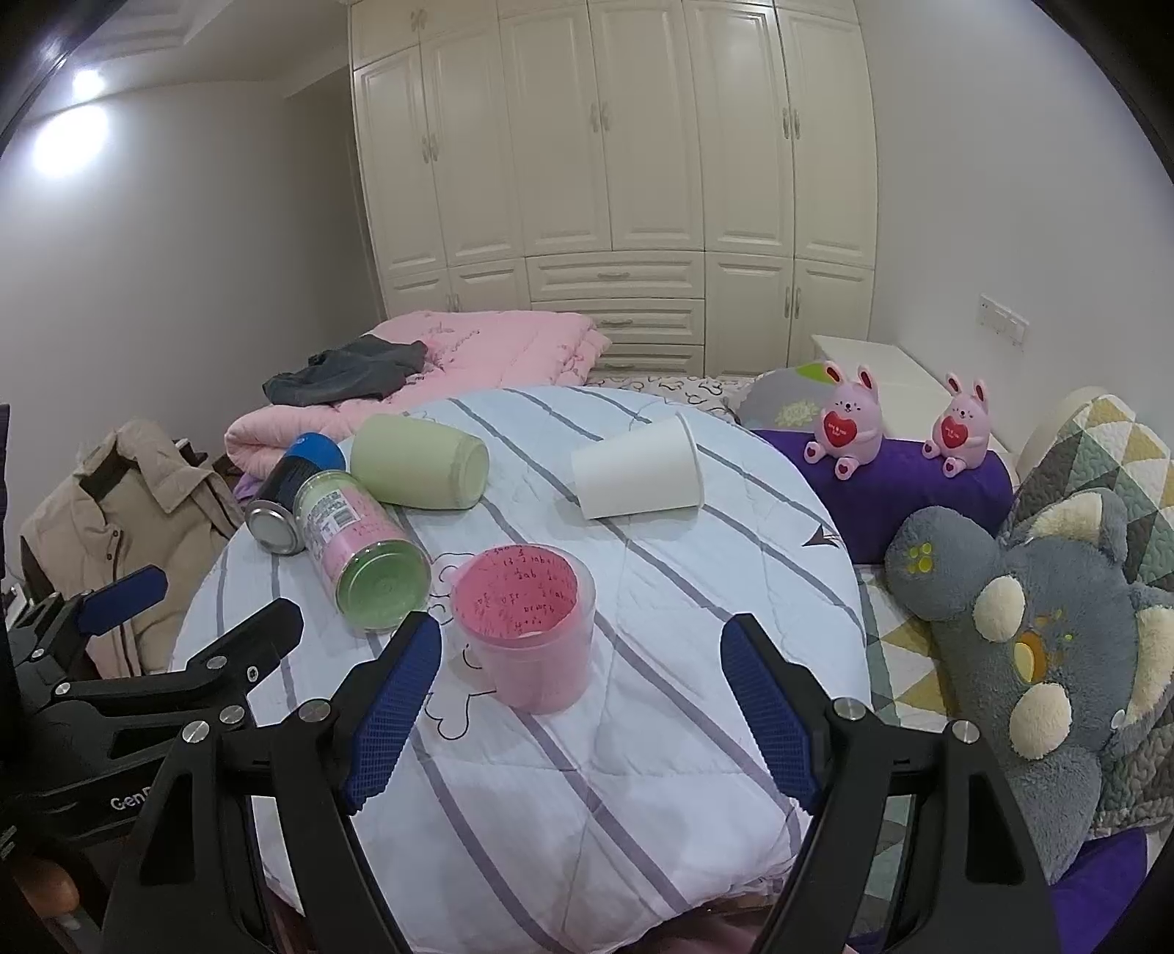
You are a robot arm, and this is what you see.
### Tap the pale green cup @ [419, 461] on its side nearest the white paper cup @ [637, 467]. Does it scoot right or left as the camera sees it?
left

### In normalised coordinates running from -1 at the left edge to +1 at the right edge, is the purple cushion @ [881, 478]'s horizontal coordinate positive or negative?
positive

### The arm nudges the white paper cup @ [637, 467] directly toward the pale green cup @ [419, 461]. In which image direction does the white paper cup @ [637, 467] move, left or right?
left

